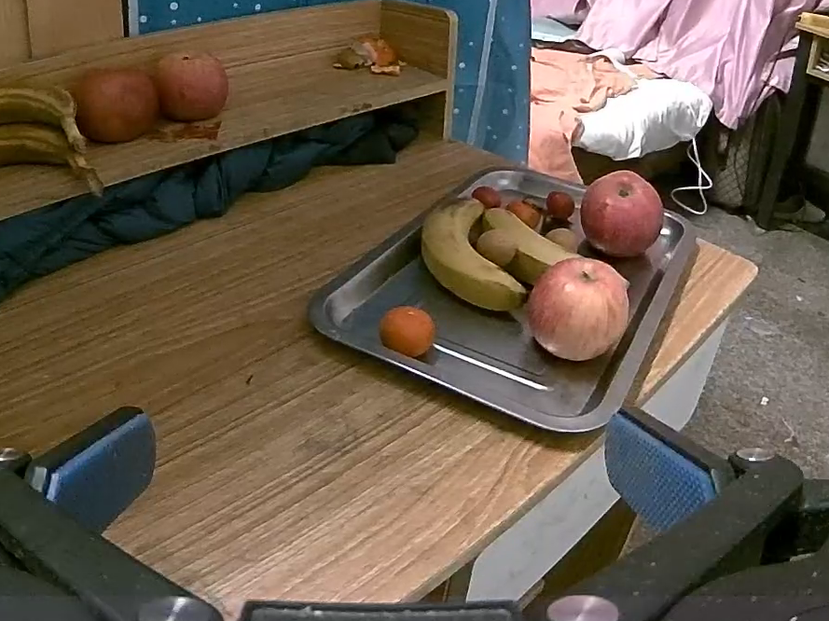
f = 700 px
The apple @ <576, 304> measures 6.1 centimetres across.
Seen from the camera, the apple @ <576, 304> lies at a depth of 39.5 centimetres.
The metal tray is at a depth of 42.6 centimetres.
